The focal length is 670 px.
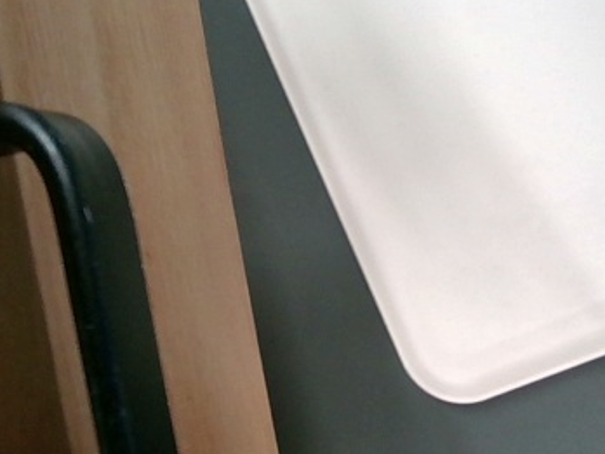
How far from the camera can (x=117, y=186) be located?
12.0cm

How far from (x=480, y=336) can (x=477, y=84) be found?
135 mm

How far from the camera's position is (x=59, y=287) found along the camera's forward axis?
0.493ft

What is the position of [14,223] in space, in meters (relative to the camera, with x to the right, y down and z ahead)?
(-0.056, 0.000, 0.143)

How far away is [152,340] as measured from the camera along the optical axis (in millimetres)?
118

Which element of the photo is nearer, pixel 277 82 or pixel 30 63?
pixel 30 63

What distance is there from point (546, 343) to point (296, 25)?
225mm

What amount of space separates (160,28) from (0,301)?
107 millimetres

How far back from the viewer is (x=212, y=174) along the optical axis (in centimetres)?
22.2

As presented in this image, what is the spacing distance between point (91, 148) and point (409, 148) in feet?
0.874

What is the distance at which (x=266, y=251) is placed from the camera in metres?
0.409

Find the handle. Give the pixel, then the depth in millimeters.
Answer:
(110, 336), 110 millimeters

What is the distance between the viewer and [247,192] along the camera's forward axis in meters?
0.413

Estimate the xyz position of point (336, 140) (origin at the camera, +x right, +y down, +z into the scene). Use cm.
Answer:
(2.0, -4.9, 38.4)

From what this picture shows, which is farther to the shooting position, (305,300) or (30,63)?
(305,300)

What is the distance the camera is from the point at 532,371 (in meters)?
0.341

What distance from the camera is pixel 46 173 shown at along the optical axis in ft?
0.378

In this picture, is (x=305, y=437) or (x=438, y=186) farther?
(x=305, y=437)
